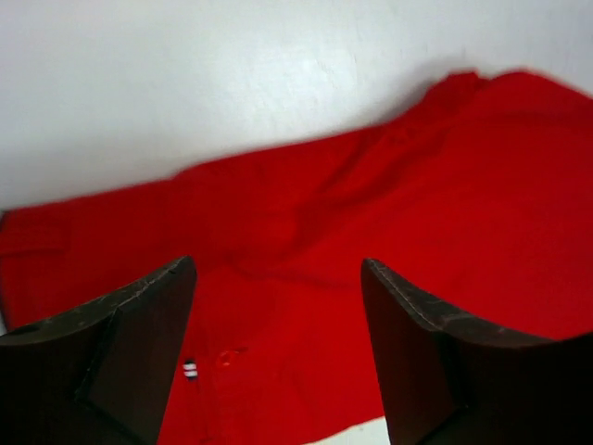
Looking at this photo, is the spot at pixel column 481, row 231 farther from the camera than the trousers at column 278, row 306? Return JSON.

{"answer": true}

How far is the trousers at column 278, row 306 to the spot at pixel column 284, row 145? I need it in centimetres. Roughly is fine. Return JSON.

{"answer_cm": 11}

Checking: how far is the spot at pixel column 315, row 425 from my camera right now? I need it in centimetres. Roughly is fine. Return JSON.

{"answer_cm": 29}

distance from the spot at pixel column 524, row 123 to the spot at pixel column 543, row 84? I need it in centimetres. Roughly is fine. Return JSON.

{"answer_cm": 3}

